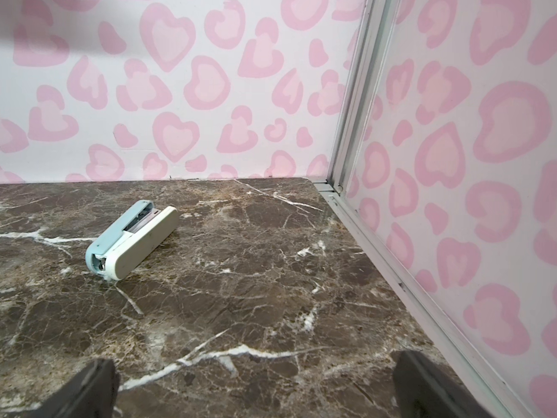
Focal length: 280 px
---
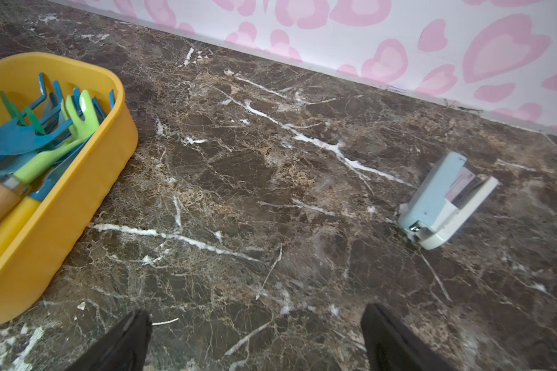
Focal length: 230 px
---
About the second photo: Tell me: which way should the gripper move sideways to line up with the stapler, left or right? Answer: Right.
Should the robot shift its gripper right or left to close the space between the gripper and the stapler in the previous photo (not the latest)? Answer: Left.
